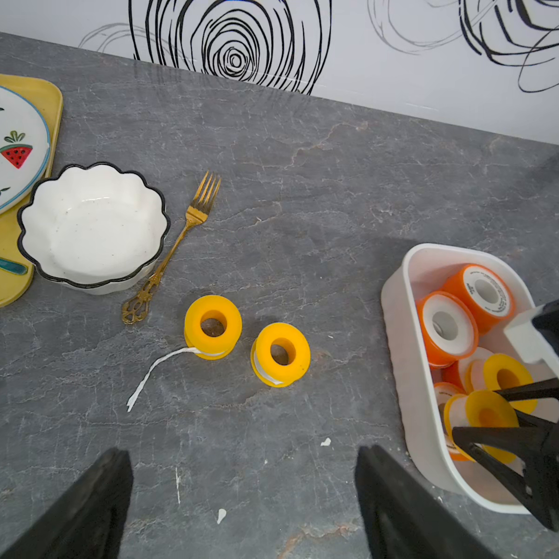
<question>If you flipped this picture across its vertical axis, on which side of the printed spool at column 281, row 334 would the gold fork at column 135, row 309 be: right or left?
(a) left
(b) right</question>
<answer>(b)</answer>
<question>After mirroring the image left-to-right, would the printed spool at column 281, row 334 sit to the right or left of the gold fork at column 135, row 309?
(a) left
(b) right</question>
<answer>(a)</answer>
